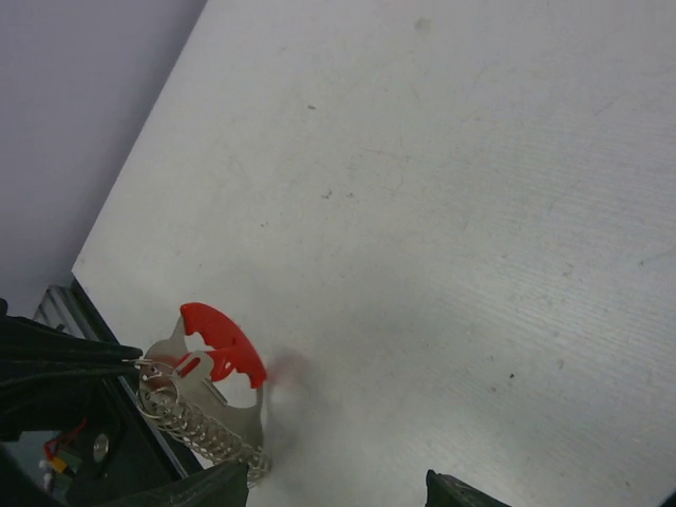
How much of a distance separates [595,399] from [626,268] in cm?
6.7

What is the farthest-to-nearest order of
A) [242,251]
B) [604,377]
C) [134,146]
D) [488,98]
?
[134,146]
[242,251]
[488,98]
[604,377]

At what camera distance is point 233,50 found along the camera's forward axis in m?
0.517

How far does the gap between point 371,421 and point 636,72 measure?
0.851ft

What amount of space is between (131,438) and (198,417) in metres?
0.219

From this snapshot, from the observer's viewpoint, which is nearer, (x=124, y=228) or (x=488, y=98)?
(x=488, y=98)

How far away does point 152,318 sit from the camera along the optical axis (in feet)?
1.545

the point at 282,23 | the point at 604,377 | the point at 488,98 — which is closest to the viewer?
the point at 604,377

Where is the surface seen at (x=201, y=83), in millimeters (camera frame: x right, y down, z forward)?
(-179, -223, 548)

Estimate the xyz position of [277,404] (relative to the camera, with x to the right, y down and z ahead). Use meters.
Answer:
(-0.046, 0.120, 0.328)

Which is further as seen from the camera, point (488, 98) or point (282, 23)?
point (282, 23)

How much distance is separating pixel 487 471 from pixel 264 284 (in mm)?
226

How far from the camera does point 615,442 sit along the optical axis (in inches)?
7.60

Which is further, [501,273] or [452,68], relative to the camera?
[452,68]

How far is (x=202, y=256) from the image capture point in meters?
0.442

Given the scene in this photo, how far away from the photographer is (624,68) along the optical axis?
232mm

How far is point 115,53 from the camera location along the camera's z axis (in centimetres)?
62.2

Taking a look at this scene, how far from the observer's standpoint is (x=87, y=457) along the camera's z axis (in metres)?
0.437

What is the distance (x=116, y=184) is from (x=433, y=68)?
0.527 metres

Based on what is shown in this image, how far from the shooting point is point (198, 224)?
46.2 cm

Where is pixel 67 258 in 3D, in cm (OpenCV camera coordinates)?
(-44.5, 1.1, 68.1)

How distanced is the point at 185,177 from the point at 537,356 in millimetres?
435

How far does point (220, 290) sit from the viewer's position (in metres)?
0.407
